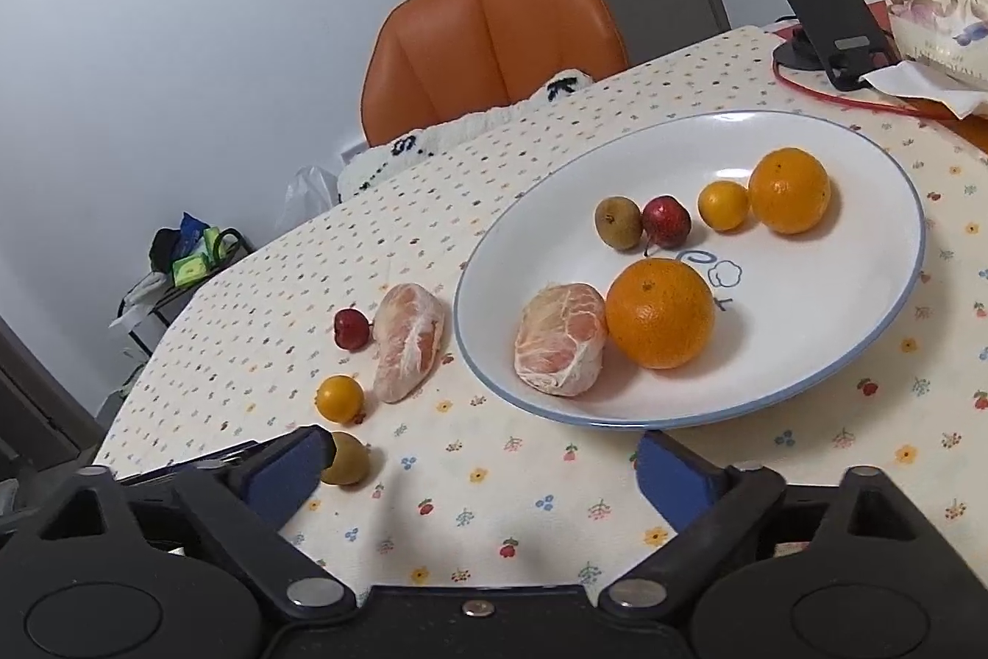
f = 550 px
If something is placed just left of the small orange fruit near x=660, y=310 in the picture, is it on the side of the small orange fruit near x=660, y=310 that faces the dark phone?
A) yes
B) no
=> B)
For the slowest grab of the dark phone, should the gripper parked at the right or left edge of the picture be used?
A) right
B) left
=> B)
In a top-to-bottom list of what's in the photo, would the small orange fruit near x=660, y=310 be placed after the dark phone?
A) yes
B) no
=> A)
Suppose I mirror this picture across its vertical axis. Would the white plate near x=802, y=303 then appear on the left or right?
A) left
B) right
=> A)
If a depth image from this camera shows near things brighter, would the small orange fruit near x=660, y=310 appear darker than the dark phone?
A) yes
B) no
=> B)
Which side of the image is free of the white plate near x=802, y=303, left or right?
A) right
B) left
=> B)
